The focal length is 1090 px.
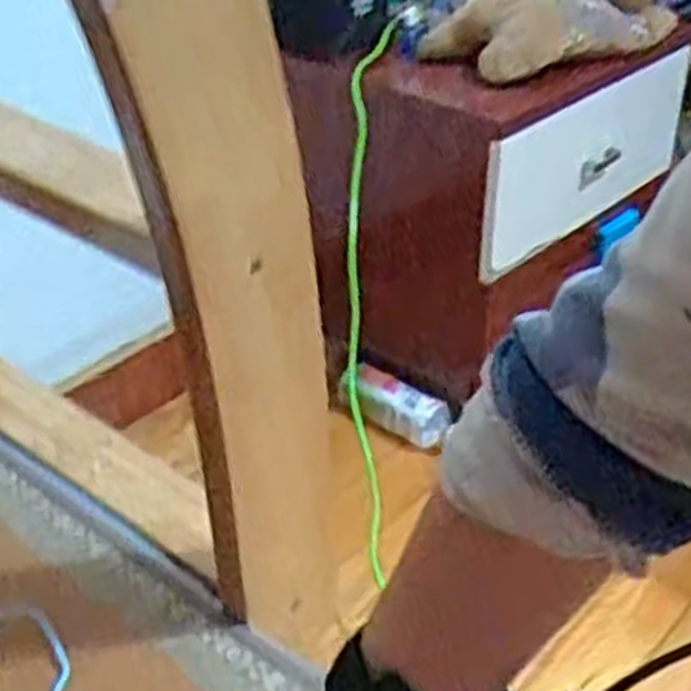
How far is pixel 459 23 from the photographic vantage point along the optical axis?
1497 millimetres

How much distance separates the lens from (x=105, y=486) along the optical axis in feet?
2.891

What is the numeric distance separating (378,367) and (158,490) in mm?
730

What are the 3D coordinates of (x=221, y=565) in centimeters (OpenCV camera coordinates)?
(-9.1, 16.3, 80.8)

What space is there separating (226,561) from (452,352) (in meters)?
0.853

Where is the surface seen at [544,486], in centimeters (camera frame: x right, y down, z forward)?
(6.7, 4.7, 37.1)

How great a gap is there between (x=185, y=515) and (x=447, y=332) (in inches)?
32.07

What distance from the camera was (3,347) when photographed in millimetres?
1431

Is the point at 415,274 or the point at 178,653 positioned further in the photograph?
the point at 415,274

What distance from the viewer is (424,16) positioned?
4.948 ft

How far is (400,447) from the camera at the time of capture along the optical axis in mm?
1565

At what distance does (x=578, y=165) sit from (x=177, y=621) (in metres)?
0.954

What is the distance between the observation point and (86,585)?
780mm

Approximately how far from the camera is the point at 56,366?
59.03 inches

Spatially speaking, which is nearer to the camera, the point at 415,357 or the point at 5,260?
the point at 5,260

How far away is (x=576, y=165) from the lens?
1.478 meters

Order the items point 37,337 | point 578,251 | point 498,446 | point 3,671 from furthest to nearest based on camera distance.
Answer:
point 578,251 → point 37,337 → point 3,671 → point 498,446

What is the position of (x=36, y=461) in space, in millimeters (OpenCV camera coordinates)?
(-262, 98, 918)

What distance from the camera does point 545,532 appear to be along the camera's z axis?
0.377m

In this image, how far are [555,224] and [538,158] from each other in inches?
5.09

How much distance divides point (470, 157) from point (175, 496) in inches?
27.86

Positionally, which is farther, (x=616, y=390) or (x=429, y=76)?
(x=429, y=76)

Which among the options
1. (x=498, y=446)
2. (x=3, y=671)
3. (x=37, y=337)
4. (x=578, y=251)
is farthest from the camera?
(x=578, y=251)
